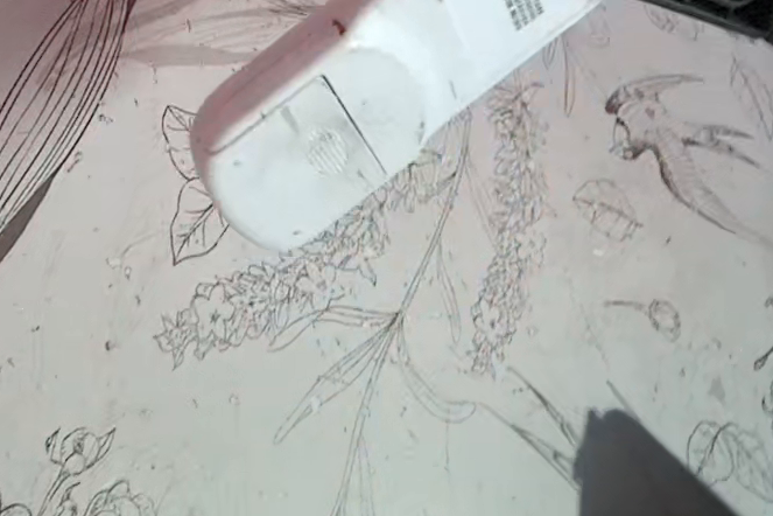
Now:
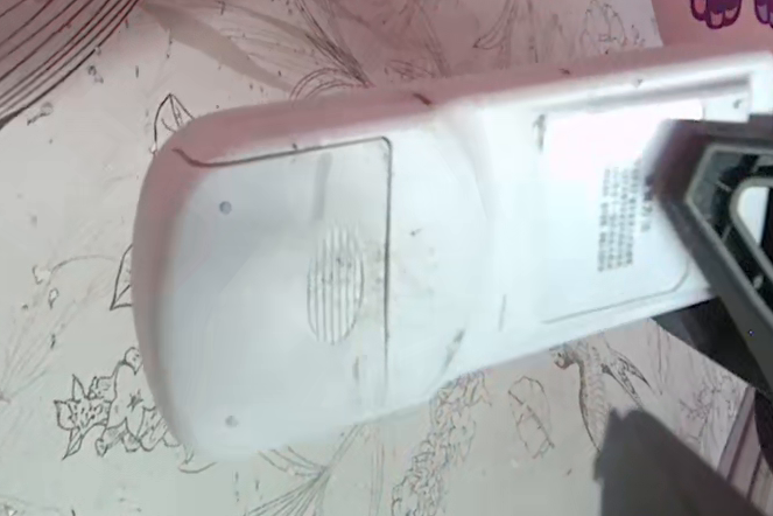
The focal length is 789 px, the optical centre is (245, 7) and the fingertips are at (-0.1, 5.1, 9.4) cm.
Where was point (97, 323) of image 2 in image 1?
[167, 278]
